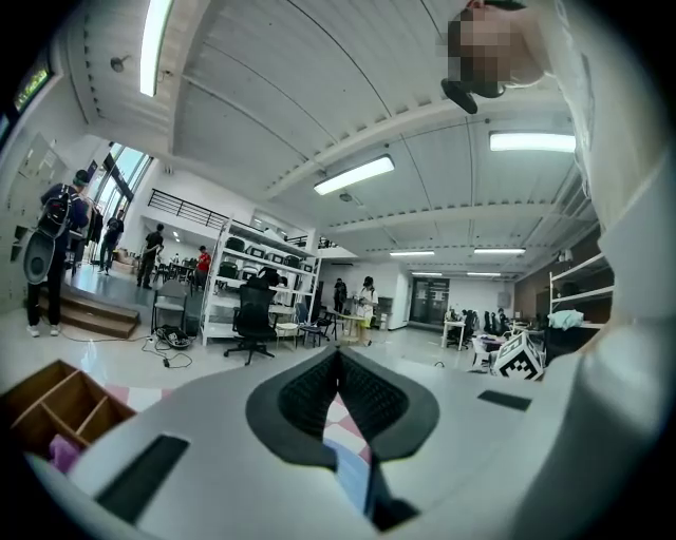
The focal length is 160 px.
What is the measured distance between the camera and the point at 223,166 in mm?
2147

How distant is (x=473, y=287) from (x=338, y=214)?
243.82 inches

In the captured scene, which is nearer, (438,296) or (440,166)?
(440,166)

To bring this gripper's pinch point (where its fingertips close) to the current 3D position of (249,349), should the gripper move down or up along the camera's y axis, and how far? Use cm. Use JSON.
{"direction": "down", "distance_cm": 109.4}

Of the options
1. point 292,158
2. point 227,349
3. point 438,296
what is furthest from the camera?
point 438,296

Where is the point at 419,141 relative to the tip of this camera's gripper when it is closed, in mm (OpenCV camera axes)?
(951, -1520, 1311)

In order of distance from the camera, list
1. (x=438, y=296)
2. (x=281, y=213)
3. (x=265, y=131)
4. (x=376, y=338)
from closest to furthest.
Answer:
(x=265, y=131) → (x=281, y=213) → (x=376, y=338) → (x=438, y=296)

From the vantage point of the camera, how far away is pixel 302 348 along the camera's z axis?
2.711 metres

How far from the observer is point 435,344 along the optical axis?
4.084 m

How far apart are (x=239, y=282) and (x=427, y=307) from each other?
22.054ft

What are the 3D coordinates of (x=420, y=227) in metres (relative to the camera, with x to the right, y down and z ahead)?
(1.951, -0.961, 3.374)

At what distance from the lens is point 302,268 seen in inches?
129.83

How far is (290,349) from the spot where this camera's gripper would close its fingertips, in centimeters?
290.3

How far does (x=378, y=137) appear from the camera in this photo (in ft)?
4.469

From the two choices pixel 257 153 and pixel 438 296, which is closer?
pixel 257 153

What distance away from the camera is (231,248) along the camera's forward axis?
221.0 centimetres

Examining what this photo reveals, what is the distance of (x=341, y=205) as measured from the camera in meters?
3.111

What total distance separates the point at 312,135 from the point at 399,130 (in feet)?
3.383

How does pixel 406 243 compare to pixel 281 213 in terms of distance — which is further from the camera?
pixel 406 243

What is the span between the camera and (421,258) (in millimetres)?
5520

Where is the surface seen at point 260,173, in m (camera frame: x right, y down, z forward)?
(-1.329, -1.666, 2.380)

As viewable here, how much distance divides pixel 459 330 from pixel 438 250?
2643 millimetres

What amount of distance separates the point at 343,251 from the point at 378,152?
3.818m

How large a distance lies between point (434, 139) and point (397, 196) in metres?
1.214

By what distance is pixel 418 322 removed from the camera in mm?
6179

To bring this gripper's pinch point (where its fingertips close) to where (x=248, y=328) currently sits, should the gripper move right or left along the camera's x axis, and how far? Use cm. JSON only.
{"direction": "left", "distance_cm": 117.6}

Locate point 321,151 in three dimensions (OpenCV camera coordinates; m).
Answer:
(-0.200, -1.572, 1.839)
